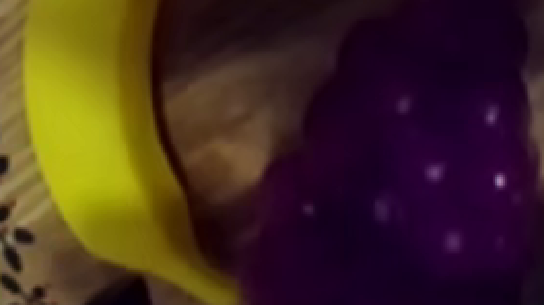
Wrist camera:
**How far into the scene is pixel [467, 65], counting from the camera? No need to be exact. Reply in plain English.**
Somewhere near 16cm.

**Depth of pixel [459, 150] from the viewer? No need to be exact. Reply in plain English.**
Estimated at 16cm.

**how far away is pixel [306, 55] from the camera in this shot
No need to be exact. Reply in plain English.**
It's 20cm away.

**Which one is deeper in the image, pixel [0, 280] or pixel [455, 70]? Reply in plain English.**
That would be pixel [0, 280].

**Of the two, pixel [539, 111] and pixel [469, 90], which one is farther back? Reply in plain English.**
Pixel [539, 111].

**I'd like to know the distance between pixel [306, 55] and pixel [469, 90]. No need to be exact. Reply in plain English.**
6cm or so.

